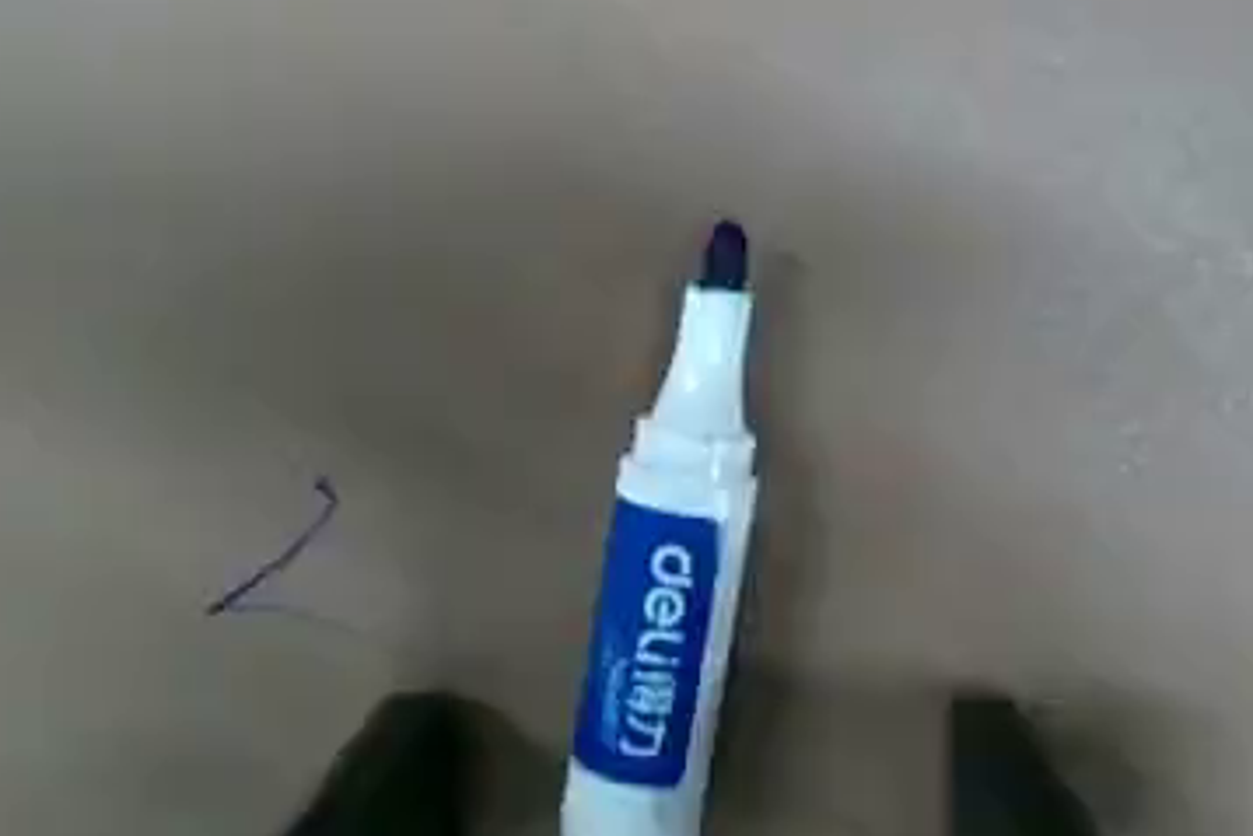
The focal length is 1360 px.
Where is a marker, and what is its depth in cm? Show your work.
Position in the image: (652, 638)
Edge pixels: (591, 650), (725, 672)
Span in the image = √((725 - 591)² + (672 - 650)²) = 136 px
Real span ≈ 1.4 cm
Distance from the camera = focal length · real span / span in the image = 1360 · 1.4 / 136 = 14.0 cm
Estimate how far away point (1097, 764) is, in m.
0.150
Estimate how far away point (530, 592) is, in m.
0.152
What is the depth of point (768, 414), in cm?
15.1
